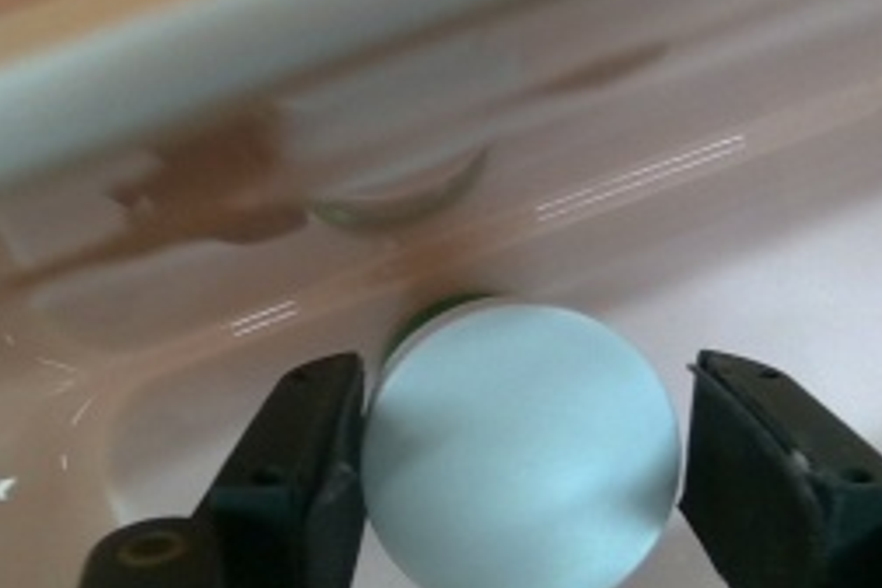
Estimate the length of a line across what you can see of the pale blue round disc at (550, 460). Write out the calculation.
True span ≈ 3.8 cm
Endpoints: (362, 460), (680, 460)
Apparent span = 680 − 362 = 318 px
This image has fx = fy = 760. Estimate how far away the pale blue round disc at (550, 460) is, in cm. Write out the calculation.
Distance from the camera = focal length × true span ÷ apparent span = 760 × 3.8 ÷ 318 = 9.1 cm
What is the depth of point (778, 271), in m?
0.148
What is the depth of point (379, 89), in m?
0.133
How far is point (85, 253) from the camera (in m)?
0.137
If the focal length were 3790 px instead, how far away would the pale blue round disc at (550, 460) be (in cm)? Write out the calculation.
Distance from the camera = focal length × true span ÷ apparent span = 3790 × 3.8 ÷ 318 = 45.3 cm
